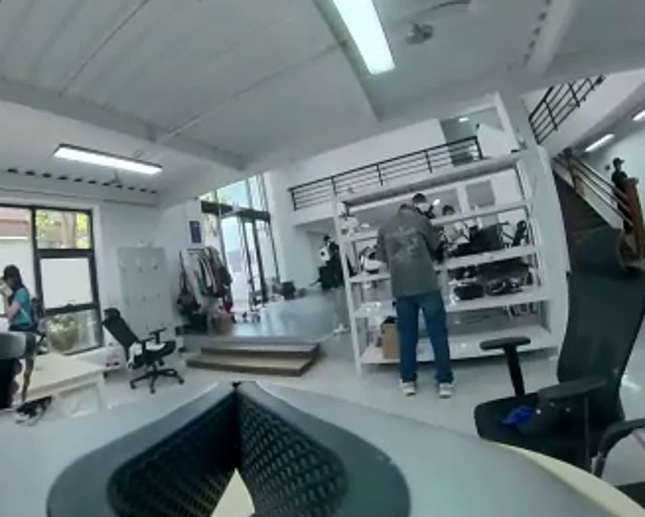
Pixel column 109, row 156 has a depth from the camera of 2.232m.
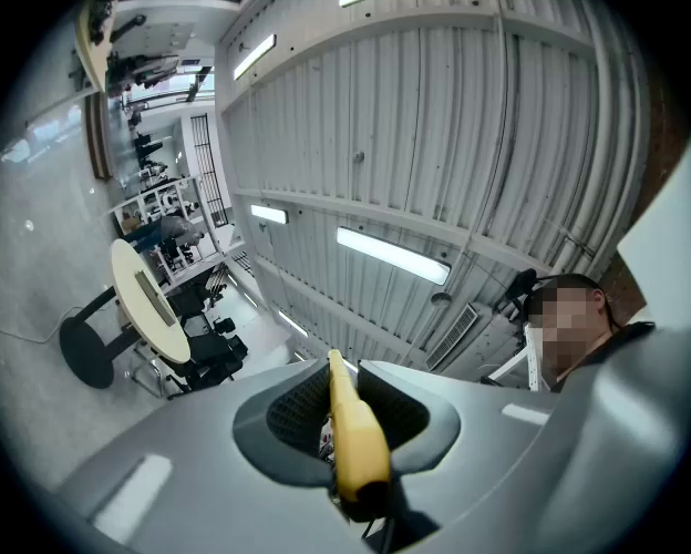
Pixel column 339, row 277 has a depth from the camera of 2.842m.
